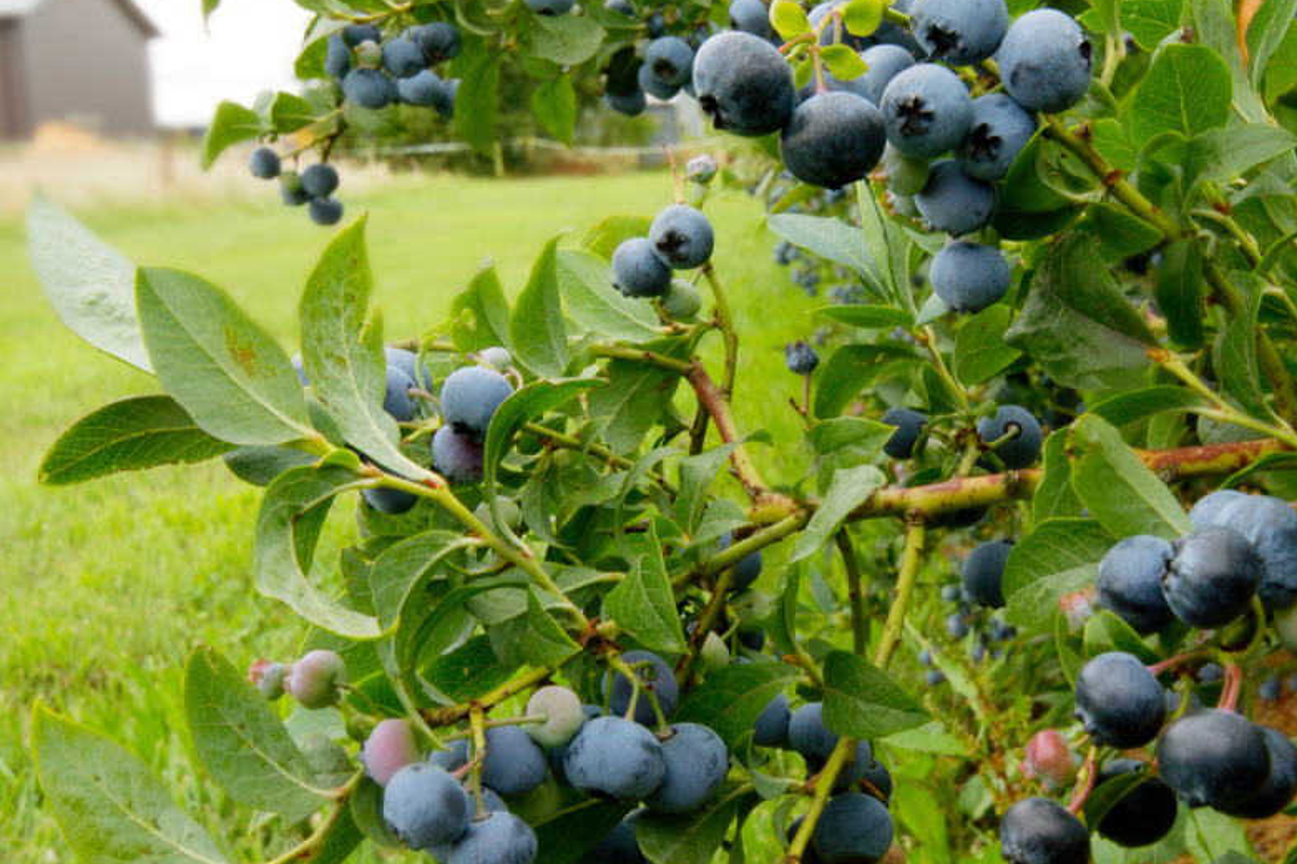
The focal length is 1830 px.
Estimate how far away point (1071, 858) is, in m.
0.263
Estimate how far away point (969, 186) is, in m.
0.292
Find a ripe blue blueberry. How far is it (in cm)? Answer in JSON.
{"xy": [1214, 758], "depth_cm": 24.5}
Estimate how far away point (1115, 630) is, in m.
0.256
